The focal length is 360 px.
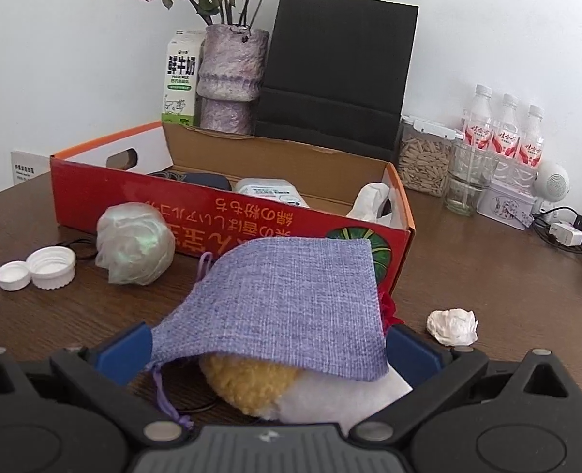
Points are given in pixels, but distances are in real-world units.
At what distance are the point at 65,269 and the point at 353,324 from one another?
210 mm

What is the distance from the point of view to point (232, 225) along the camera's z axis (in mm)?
272

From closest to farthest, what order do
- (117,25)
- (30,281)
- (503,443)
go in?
(503,443)
(30,281)
(117,25)

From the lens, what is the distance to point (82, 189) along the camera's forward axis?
285mm

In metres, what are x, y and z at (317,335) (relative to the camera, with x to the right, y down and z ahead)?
(0.012, 0.043, 0.151)

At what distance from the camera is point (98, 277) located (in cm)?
25.4

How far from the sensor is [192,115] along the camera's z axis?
0.701 metres

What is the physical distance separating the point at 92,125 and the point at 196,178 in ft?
2.324

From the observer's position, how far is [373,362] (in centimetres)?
14.3

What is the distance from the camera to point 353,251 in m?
0.209

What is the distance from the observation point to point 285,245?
0.213 meters

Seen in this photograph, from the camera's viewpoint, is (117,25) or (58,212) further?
(117,25)

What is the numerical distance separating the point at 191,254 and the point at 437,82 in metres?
0.601

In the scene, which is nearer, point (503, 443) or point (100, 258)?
point (503, 443)

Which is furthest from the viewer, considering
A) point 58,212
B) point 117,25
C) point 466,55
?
point 117,25

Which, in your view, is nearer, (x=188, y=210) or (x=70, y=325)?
(x=70, y=325)

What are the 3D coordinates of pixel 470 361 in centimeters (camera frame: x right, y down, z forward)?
(4.6, 3.2, 8.0)

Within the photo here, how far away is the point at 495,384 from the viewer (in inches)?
3.02

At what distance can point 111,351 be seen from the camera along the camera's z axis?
9.4 cm

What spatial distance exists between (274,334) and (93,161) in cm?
30.8

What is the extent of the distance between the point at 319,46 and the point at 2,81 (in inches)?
45.99

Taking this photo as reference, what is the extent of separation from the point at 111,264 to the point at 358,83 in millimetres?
508

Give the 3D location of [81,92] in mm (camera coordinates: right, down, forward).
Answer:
(-594, -417, 846)
